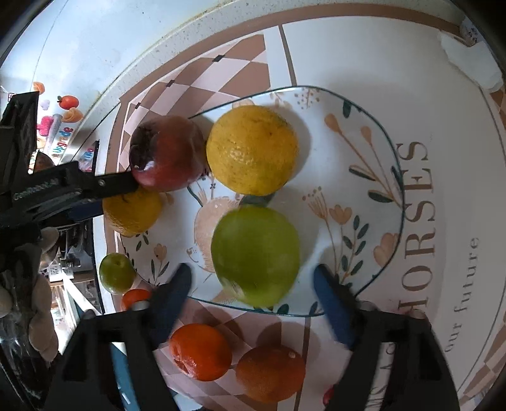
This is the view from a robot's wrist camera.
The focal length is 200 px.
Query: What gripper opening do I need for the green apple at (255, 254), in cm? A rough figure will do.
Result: 5
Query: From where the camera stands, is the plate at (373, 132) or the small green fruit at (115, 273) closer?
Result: plate
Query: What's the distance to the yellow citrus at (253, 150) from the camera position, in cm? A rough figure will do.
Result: 10
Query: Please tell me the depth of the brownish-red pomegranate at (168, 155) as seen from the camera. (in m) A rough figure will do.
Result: 0.12
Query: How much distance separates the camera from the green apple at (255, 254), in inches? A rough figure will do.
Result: 4
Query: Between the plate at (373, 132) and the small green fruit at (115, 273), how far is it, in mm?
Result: 296
